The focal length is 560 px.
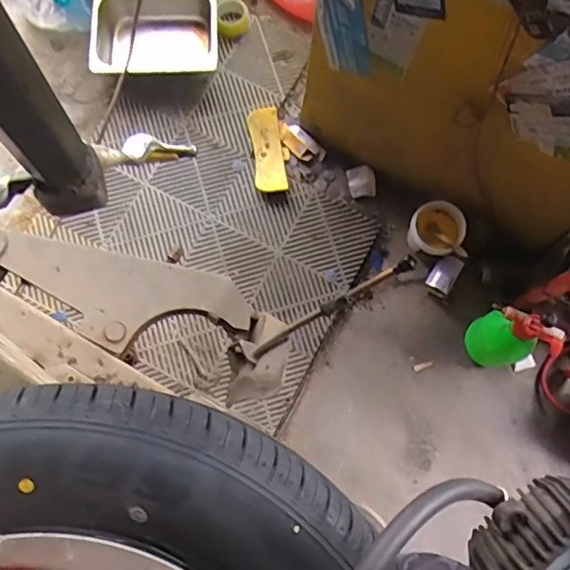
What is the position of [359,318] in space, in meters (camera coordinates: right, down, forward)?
(0.182, 0.081, 1.367)

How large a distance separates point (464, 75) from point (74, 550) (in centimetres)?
103.4

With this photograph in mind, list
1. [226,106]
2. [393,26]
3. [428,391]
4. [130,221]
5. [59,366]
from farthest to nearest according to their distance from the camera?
[226,106], [130,221], [428,391], [393,26], [59,366]

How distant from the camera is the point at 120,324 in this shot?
1.030 meters

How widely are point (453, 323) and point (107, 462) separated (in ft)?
3.503

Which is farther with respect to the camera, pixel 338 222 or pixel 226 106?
pixel 226 106

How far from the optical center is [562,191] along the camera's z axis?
3.966 feet

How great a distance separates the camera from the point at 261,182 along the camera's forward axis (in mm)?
1463

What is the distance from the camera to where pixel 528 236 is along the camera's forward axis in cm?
139.1

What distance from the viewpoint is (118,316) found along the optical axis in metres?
1.032

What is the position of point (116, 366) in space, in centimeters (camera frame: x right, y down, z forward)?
(-29.7, 14.3, 98.6)

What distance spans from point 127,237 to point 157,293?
0.457 metres

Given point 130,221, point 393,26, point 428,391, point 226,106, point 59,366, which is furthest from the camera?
point 226,106

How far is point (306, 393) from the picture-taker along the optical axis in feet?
4.265

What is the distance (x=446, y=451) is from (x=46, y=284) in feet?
3.044

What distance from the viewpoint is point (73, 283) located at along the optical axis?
3.432 ft

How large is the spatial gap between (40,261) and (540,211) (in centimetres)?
109.1

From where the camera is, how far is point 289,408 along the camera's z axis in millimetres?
1283

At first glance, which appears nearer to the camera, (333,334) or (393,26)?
(393,26)

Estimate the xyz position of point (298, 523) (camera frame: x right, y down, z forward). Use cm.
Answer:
(1.0, 17.6, 41.2)

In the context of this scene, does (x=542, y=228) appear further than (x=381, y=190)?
No

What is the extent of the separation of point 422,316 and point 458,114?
47.5 cm

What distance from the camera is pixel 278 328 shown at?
1031 mm
